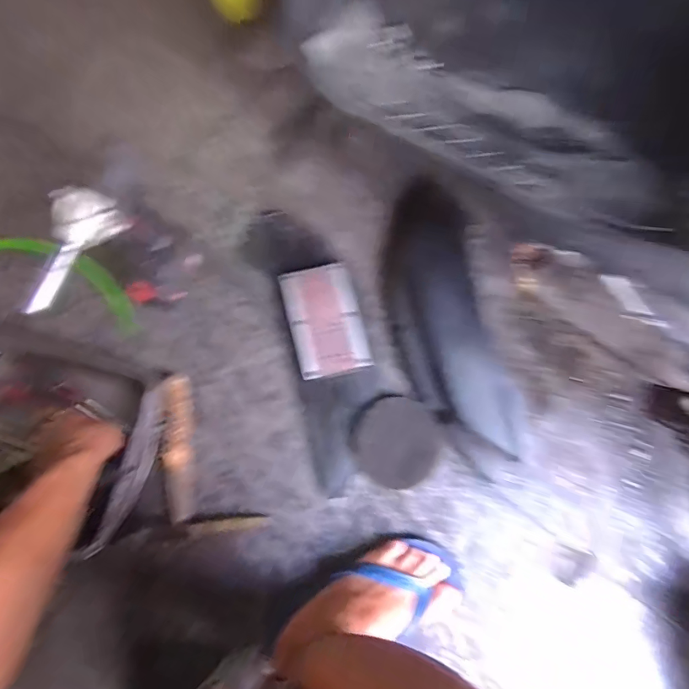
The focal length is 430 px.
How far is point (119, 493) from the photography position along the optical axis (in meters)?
0.544

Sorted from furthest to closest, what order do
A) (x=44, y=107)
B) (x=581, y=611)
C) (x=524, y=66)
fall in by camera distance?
(x=44, y=107) > (x=581, y=611) > (x=524, y=66)

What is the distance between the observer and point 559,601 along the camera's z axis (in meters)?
0.599

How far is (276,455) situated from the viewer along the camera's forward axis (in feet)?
2.011

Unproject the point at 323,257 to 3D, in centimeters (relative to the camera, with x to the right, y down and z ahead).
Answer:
(-3.5, -14.1, 69.3)

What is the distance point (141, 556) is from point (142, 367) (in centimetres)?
25.3

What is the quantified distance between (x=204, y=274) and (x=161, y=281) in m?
0.068

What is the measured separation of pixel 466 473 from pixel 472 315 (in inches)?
8.93

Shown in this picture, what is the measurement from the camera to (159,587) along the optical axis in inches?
21.68

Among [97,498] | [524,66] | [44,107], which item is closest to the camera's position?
[524,66]

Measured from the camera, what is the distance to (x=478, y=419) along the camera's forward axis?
58.7 cm

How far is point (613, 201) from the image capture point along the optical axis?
38.6 cm

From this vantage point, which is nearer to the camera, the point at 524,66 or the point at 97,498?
the point at 524,66

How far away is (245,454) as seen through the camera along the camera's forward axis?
0.615 meters

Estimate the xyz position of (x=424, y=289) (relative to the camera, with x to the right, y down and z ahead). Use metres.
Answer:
(0.118, -0.082, 0.629)

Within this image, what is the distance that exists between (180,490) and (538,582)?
51.6 cm

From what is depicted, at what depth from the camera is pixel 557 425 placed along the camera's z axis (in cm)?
63.2

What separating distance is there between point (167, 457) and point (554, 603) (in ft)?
1.894

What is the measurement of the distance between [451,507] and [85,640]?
50.8cm

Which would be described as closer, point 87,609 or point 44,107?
point 87,609

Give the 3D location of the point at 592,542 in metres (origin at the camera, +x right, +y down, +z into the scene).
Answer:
(0.351, 0.280, 0.603)

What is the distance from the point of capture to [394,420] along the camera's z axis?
612 millimetres

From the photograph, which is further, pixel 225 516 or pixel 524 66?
pixel 225 516
